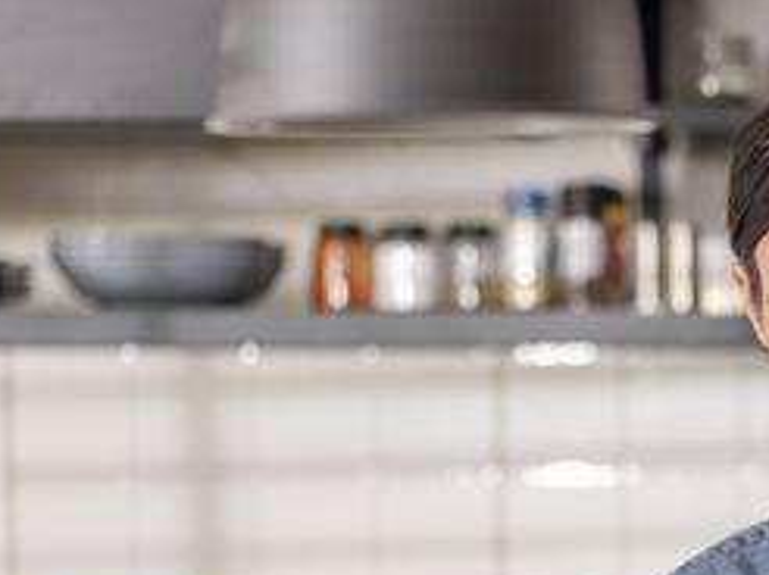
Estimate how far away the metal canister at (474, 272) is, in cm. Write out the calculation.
Edges: (469, 221), (473, 311)
Actual size ~ 12.0 cm
Apparent size = sqrt((473 - 469)**2 + (311 - 221)**2) = 90 px
Focal length ~ 2680 px
Depth = focal length * actual size / apparent size = 2680 * 12.0 / 90 = 357.3 cm
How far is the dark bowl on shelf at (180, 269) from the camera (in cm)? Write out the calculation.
Edges: (53, 266), (283, 266)
Actual size ~ 29.9 cm
Apparent size = 283 - 53 = 230 px
Depth = focal length * actual size / apparent size = 2680 * 29.9 / 230 = 348.4 cm
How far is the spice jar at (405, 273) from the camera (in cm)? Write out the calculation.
Edges: (405, 222), (405, 313)
Actual size ~ 12.1 cm
Apparent size = 313 - 222 = 91 px
Depth = focal length * actual size / apparent size = 2680 * 12.1 / 91 = 356.4 cm
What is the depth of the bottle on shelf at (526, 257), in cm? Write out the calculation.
Edges: (526, 188), (526, 311)
Actual size ~ 16.4 cm
Apparent size = 311 - 188 = 123 px
Depth = focal length * actual size / apparent size = 2680 * 16.4 / 123 = 357.3 cm
